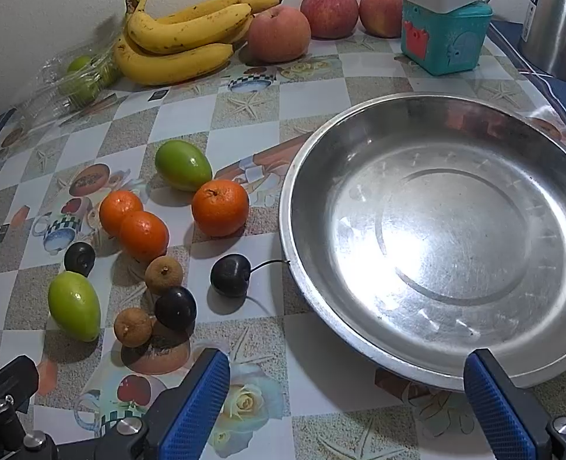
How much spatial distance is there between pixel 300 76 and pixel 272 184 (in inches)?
6.00

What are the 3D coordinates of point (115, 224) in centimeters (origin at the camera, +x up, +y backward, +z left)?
(0.6, -24.8, 12.6)

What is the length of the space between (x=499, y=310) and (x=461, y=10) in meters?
0.28

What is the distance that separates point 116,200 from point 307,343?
17.5 centimetres

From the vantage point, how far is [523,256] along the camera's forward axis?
202 millimetres

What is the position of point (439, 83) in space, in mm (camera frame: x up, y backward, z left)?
(156, -324, -156)

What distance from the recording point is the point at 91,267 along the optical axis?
256 millimetres

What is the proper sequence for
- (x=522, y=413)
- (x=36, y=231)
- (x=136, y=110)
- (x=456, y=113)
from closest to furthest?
(x=522, y=413) < (x=456, y=113) < (x=36, y=231) < (x=136, y=110)

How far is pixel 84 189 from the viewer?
0.32 meters

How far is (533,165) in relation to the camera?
23.2 centimetres

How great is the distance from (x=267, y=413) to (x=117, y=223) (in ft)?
0.56

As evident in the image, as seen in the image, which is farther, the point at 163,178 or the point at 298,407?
the point at 163,178

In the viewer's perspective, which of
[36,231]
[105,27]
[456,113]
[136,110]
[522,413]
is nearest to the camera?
[522,413]

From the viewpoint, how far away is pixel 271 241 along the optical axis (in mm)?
243

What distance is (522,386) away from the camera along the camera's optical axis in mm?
130

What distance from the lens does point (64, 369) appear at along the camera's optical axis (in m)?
0.21

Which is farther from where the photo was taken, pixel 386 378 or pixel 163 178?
pixel 163 178

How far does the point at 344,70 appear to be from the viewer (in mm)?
350

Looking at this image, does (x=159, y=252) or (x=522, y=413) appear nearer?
(x=522, y=413)

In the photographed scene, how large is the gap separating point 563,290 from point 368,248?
13.8 centimetres

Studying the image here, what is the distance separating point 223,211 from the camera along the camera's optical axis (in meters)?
0.23

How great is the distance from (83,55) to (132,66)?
0.17 metres

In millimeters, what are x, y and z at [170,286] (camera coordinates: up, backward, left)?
(-34, -219, 73)
